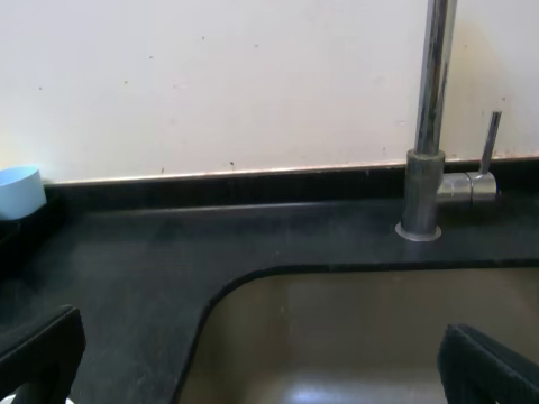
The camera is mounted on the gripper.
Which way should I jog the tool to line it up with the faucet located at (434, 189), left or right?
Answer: right
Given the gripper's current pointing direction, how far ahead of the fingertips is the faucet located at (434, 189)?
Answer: 0.270m
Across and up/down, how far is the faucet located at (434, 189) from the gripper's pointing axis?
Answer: 0.170m to the right, 0.085m down
